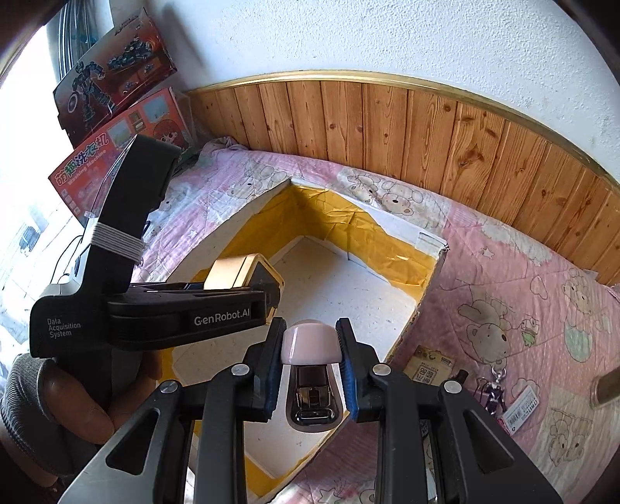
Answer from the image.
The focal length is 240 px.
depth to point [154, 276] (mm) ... 387
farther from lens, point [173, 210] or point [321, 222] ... point [173, 210]
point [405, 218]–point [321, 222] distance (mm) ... 174
